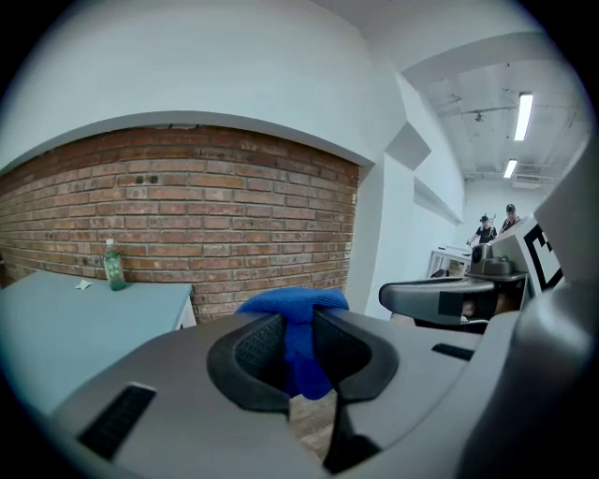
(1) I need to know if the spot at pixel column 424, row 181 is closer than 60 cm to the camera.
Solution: no
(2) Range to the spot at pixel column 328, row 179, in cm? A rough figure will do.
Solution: The camera is 77 cm from the spot at pixel column 328, row 179.
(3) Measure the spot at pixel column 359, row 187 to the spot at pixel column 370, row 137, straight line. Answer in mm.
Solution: About 324 mm, straight-line.
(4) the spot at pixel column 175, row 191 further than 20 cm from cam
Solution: yes
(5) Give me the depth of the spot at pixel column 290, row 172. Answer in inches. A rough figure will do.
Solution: The depth is 26 in.
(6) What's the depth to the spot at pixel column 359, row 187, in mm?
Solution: Maybe 872 mm.
